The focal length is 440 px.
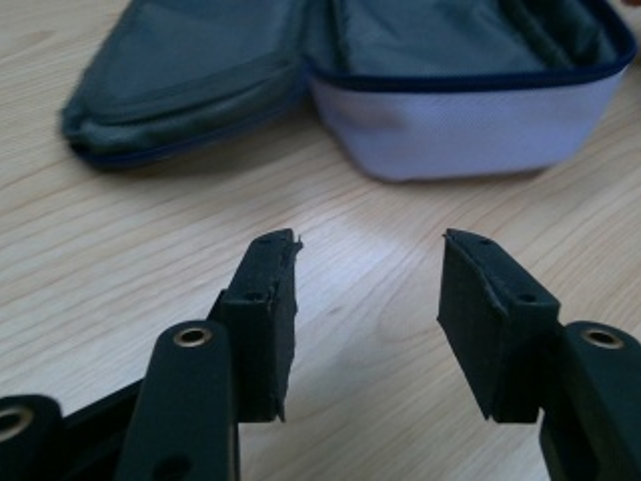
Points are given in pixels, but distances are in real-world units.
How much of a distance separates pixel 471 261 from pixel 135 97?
14.0cm

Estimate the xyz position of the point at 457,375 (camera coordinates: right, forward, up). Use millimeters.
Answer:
(40, 127, -40)

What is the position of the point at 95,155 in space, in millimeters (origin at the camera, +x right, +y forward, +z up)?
(-83, 160, 31)

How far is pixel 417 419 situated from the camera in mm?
119

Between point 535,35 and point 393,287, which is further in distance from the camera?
point 535,35

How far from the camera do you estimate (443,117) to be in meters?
0.145

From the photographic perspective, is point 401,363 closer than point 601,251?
Yes

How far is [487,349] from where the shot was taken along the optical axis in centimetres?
7.6

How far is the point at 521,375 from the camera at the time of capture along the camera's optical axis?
0.072 meters

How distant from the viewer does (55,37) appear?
0.220 metres

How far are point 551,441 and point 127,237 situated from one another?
0.136m

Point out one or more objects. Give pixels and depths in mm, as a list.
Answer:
- case (463,129): 151 mm

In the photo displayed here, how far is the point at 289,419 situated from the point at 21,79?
19.5 centimetres

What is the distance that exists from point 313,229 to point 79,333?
0.264 ft

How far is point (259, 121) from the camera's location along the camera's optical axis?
0.170 m

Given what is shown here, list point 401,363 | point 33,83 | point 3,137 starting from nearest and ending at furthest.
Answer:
point 401,363 → point 3,137 → point 33,83

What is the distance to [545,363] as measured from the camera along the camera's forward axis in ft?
0.231

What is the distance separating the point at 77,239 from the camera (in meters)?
0.149
